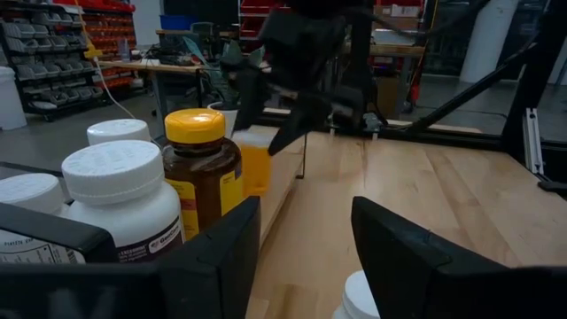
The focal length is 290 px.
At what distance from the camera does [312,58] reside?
30.7 centimetres

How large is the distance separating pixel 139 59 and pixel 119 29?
189.6 cm

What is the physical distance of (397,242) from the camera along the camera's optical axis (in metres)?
0.07

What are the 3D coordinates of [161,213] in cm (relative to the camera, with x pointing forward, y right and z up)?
(17.4, -7.5, -3.1)

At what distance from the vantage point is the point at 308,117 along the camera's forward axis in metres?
0.32

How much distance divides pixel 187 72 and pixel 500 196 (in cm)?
250.8

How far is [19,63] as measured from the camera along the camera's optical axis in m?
3.47

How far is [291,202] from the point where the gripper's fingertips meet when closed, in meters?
0.34

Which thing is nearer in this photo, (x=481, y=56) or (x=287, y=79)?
(x=287, y=79)

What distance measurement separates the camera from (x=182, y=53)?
2.90m

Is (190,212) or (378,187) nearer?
(190,212)

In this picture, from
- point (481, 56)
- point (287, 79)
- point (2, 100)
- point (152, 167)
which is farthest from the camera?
point (481, 56)

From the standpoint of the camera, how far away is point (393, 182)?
1.740ft

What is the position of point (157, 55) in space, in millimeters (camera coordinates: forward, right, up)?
(2927, -1320, 1096)

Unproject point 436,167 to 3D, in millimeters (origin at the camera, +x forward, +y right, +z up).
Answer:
(600, 317, -10)

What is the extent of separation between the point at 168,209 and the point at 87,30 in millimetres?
4818

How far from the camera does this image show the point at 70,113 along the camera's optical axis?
3855 millimetres

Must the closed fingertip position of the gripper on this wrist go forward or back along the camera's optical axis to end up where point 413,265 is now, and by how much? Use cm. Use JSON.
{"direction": "back", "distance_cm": 4.2}

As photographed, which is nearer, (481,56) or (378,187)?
(378,187)

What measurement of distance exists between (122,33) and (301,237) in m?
4.99

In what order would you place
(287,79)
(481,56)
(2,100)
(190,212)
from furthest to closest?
(481,56)
(2,100)
(287,79)
(190,212)

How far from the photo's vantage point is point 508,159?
64.7cm

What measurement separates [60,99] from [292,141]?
14.787 feet

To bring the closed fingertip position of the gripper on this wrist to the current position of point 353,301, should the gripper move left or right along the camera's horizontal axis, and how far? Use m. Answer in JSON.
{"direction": "right", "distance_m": 0.035}

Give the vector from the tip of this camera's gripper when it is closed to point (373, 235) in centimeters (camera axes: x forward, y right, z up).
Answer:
(-2.3, 1.7, -0.3)

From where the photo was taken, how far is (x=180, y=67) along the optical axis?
2572 millimetres

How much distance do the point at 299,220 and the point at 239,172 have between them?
19.1 cm
